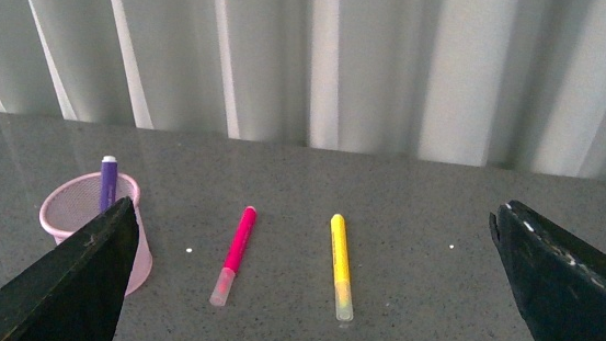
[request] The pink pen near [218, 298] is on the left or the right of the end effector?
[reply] Left.
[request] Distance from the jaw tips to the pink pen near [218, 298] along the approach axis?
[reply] About 20.4cm.
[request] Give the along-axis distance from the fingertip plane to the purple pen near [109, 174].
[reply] About 25.4cm.
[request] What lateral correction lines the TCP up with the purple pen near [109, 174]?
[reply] Left 16.5cm.
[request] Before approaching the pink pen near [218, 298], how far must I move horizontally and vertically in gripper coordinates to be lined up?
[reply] Left 6.2cm, down 30.2cm.
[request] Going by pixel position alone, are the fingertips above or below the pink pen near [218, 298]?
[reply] Above.
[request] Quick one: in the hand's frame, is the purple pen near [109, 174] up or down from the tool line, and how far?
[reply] Down 18.8cm.
